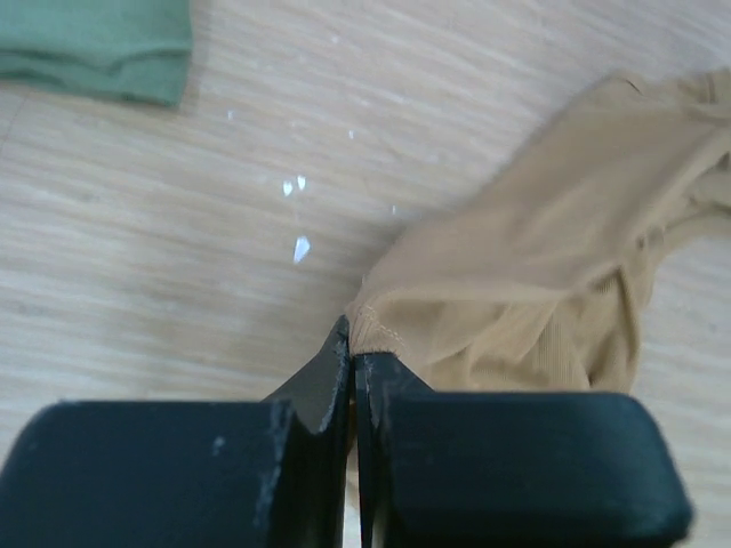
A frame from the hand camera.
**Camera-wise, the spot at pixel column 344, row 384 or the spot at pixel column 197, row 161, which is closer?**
The spot at pixel column 344, row 384.

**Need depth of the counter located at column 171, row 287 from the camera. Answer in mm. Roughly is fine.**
263 millimeters.

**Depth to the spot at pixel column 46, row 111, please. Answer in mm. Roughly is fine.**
257 millimeters.

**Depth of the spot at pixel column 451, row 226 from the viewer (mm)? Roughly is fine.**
307 millimeters.

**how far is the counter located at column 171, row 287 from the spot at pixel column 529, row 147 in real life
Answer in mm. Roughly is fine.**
280 millimeters.

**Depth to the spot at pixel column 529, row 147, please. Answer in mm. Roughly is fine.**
352 millimeters.

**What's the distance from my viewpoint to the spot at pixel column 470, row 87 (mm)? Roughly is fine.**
345 millimeters.

